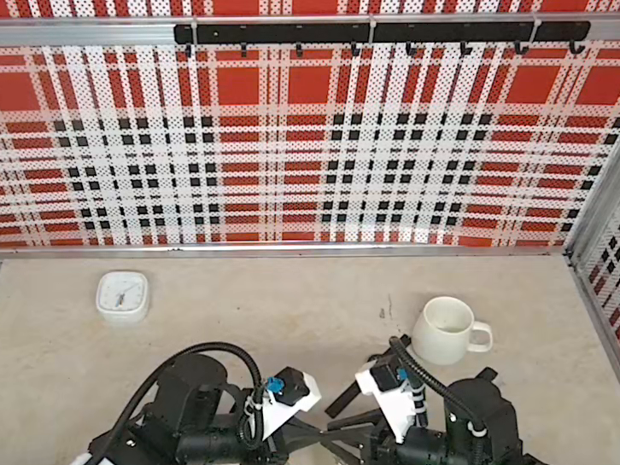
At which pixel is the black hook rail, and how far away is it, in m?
(357, 35), 0.922 m
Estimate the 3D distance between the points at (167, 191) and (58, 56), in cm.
31.7
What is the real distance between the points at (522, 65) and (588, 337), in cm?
48.3
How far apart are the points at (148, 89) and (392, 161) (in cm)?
45.8
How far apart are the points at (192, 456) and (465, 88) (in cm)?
75.8
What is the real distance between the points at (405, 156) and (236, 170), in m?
0.31
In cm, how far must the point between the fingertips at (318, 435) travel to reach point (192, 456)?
17.4
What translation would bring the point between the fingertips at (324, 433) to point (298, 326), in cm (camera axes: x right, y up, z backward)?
-0.8, 12.4, -35.2
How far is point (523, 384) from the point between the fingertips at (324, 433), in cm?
46.1
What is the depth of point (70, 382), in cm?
105.5
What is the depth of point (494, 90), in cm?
103.1
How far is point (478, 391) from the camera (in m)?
0.65
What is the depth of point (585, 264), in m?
1.27
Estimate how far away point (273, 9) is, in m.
0.92
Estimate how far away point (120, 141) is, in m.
1.10
